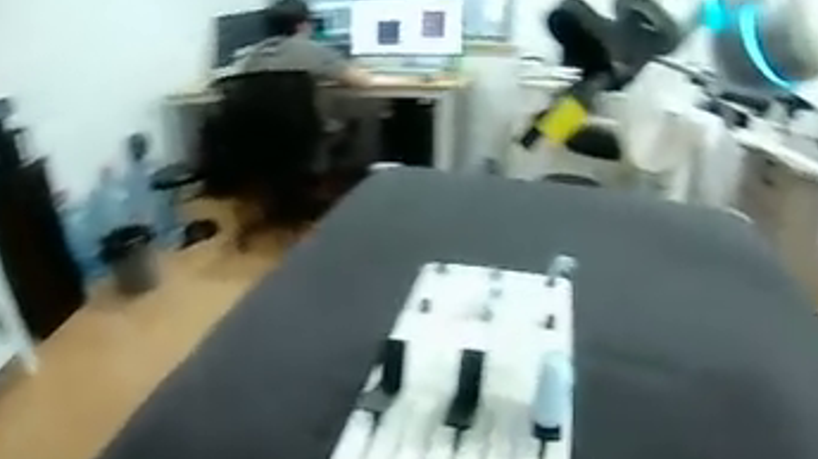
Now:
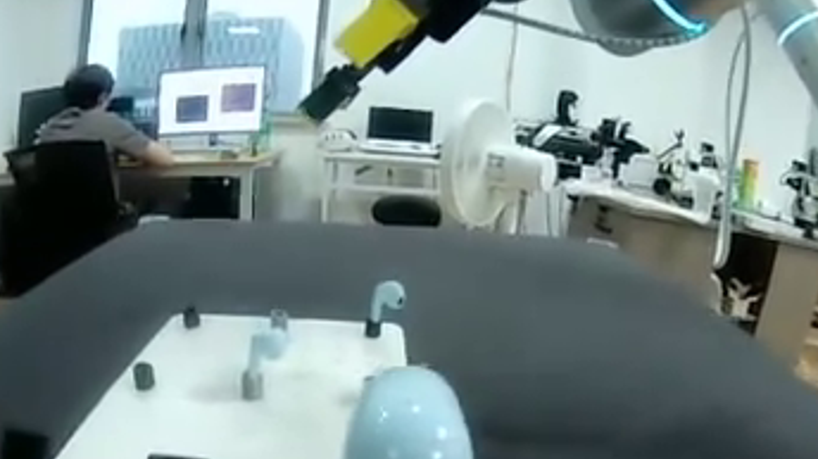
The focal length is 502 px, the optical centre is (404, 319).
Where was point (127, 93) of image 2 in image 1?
[318, 12]
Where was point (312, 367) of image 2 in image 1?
[520, 303]
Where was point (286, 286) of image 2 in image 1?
[494, 242]
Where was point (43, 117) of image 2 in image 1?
[241, 42]
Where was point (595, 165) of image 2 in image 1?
[765, 117]
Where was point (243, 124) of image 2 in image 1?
[437, 48]
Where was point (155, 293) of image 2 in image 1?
[411, 241]
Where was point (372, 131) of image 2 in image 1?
[561, 60]
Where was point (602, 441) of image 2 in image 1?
[670, 370]
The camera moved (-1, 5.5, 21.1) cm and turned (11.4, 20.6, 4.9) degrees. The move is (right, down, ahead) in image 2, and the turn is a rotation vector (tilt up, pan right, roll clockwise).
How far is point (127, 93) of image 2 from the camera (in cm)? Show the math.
Match in image 1: (318, 12)
Lens distortion: too large to triangulate
Estimated depth ~ 252.9 cm
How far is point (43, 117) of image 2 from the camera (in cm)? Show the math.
Match in image 1: (241, 42)
Lens distortion: too large to triangulate
Estimated depth ~ 203.8 cm
